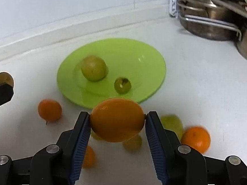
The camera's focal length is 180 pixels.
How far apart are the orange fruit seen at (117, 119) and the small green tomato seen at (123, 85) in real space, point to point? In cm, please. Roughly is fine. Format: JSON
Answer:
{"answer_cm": 18}
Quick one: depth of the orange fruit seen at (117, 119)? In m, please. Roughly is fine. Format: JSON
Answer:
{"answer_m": 0.11}
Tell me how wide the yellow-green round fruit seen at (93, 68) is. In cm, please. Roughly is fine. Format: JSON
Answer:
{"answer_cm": 5}
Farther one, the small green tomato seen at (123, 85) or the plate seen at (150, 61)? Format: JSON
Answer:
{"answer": "plate"}
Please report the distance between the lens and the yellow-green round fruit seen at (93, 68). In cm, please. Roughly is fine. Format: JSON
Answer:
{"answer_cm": 32}
